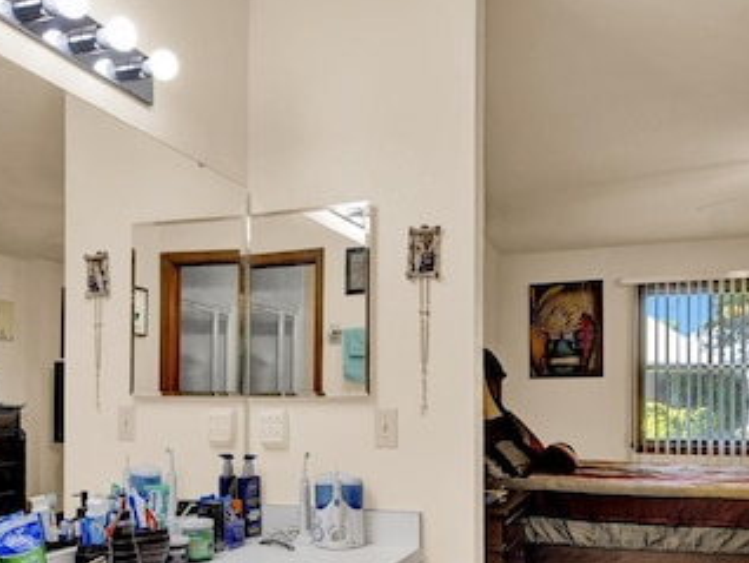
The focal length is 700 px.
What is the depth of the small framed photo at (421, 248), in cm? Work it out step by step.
Edge pixels: (424, 224), (422, 279)
Actual span ≈ 16.1 cm
Span in the image = √((424 − 422)² + (279 − 224)²) = 55 px
Depth = focal length × actual span ÷ span in the image = 700 × 16.1 ÷ 55 = 204.9 cm
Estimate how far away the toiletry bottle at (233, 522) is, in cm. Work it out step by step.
Edge pixels: (232, 497), (235, 548)
Actual span ≈ 15.1 cm
Span in the image = √((235 − 232)² + (548 − 497)²) = 51 px
Depth = focal length × actual span ÷ span in the image = 700 × 15.1 ÷ 51 = 207.3 cm
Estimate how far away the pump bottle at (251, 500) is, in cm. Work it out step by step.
Edge pixels: (247, 452), (253, 537)
Actual span ≈ 26.5 cm
Span in the image = √((253 − 247)² + (537 − 452)²) = 85 px
Depth = focal length × actual span ÷ span in the image = 700 × 26.5 ÷ 85 = 218.2 cm
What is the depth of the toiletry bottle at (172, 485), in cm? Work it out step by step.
Edge pixels: (171, 448), (174, 533)
Actual span ≈ 25.1 cm
Span in the image = √((174 − 171)² + (533 − 448)²) = 85 px
Depth = focal length × actual span ÷ span in the image = 700 × 25.1 ÷ 85 = 206.7 cm
